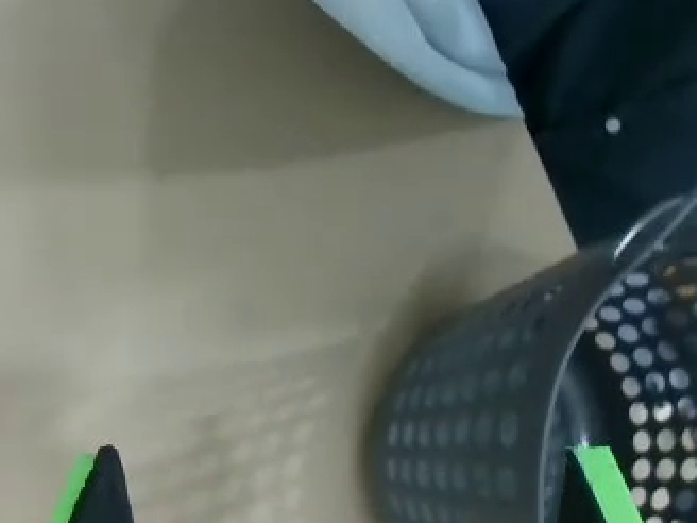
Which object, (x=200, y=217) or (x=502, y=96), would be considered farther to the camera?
(x=502, y=96)

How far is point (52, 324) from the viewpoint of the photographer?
391 millimetres

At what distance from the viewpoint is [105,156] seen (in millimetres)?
421

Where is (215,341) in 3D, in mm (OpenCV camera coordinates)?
(-75, 45, 429)

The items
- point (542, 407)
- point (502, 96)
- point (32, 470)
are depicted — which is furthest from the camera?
point (502, 96)

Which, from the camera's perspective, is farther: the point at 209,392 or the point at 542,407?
the point at 209,392

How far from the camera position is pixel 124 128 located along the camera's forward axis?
16.88 inches

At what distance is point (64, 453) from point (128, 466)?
0.116 ft

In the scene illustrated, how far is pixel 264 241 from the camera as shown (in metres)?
0.454

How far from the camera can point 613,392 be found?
50.2cm

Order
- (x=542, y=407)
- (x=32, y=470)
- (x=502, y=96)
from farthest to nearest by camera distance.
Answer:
(x=502, y=96)
(x=32, y=470)
(x=542, y=407)

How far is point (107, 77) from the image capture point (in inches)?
16.94

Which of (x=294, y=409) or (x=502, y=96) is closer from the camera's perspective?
(x=294, y=409)

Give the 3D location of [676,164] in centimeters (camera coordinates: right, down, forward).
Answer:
(24.5, -7.2, 53.7)

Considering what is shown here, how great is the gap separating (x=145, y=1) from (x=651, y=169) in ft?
1.255

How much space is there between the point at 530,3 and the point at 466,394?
332 mm

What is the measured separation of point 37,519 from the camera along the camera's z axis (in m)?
0.367

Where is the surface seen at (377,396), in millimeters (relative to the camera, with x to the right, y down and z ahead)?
(17, 82, 466)

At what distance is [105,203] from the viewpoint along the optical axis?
41.7 cm

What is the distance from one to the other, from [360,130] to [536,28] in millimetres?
171

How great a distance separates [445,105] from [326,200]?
12.2cm

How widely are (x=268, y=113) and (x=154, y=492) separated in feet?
0.773

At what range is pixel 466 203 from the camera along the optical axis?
52.4 centimetres
